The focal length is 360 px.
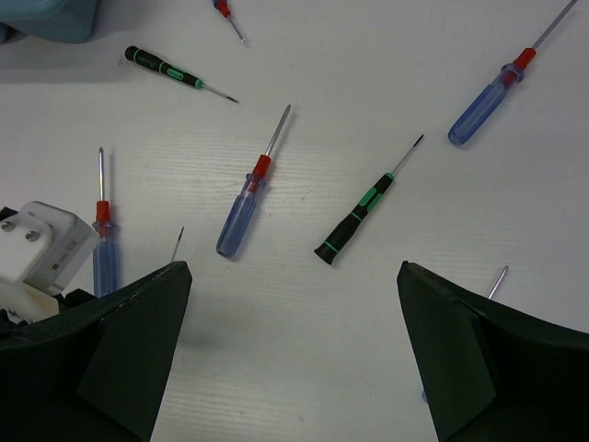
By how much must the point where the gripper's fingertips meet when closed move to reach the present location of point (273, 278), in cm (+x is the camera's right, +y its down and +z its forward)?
(-1.6, 3.4, 18.7)

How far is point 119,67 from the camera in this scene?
1.358ft

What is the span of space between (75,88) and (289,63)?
0.26m

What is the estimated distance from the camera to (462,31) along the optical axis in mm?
339

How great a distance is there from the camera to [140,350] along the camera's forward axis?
0.339 ft

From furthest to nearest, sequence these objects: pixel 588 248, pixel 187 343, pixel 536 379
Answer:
pixel 187 343 > pixel 588 248 > pixel 536 379

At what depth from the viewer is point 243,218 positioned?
33.7 cm

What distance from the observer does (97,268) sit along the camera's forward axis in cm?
35.8

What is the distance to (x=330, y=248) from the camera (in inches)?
12.40

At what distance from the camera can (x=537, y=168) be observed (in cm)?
30.5

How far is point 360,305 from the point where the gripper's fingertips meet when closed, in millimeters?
186

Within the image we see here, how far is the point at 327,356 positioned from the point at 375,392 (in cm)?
4.9

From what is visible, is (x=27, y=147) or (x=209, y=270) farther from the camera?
(x=27, y=147)

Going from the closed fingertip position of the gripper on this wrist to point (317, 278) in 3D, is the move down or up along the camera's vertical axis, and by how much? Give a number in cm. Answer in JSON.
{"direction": "down", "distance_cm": 3.2}

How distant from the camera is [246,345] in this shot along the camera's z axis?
13.01 inches

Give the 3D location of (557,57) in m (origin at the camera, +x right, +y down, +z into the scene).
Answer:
(0.236, -0.144, 0.318)

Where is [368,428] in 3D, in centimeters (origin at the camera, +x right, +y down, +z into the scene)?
(6.4, 17.3, 29.8)

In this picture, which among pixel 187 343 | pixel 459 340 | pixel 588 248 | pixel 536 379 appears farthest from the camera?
pixel 187 343

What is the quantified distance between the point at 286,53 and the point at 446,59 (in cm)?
15.6

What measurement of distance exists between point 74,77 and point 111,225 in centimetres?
19.4

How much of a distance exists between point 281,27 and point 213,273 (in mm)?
264

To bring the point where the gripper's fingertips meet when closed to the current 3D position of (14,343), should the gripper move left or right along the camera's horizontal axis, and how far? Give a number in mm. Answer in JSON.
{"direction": "left", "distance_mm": 51}

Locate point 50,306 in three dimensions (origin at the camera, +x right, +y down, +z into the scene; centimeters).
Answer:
(-13.2, 4.7, 19.6)

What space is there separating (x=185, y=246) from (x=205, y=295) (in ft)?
0.17

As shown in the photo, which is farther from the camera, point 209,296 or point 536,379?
point 209,296

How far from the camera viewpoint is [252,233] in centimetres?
34.7
